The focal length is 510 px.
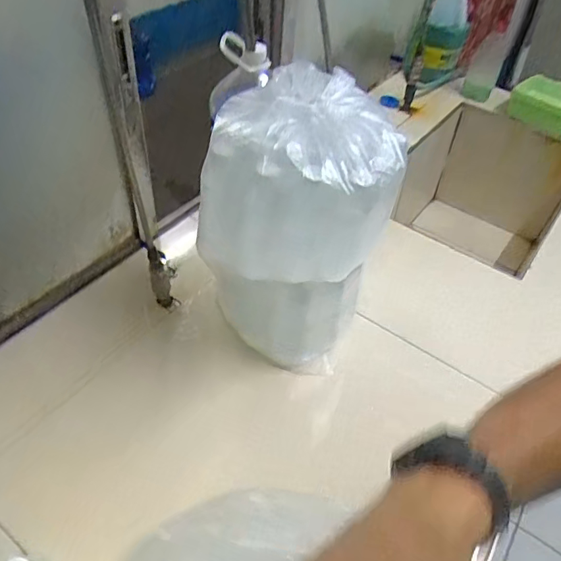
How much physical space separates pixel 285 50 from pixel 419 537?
1028mm

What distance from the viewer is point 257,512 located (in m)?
0.39

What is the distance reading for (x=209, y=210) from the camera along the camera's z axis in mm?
680

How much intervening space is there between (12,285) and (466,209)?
1852 millimetres

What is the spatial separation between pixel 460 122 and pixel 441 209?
51.2 cm

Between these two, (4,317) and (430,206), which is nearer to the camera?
(4,317)

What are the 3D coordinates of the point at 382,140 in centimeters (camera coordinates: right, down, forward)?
(13.1, -18.0, 65.0)

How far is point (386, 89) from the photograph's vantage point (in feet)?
5.72

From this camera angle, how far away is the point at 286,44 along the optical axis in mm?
1039

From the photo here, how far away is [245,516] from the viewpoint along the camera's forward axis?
382 millimetres

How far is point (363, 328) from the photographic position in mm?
935

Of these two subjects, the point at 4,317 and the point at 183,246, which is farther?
the point at 183,246

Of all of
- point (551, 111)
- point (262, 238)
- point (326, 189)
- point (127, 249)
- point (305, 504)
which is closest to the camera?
point (305, 504)

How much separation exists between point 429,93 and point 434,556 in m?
1.80

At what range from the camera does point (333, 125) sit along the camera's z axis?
2.047ft

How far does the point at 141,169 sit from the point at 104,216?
11.8cm

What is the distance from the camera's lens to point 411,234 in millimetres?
1251

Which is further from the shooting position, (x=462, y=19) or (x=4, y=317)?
(x=462, y=19)

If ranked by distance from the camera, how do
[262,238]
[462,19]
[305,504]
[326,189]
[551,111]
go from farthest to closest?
1. [462,19]
2. [551,111]
3. [262,238]
4. [326,189]
5. [305,504]

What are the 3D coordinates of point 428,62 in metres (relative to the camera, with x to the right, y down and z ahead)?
(0.527, -0.778, 1.806)

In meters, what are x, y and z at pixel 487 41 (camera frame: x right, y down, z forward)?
(0.887, -1.022, 2.170)

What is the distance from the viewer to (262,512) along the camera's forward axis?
39.3cm

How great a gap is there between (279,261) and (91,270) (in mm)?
448
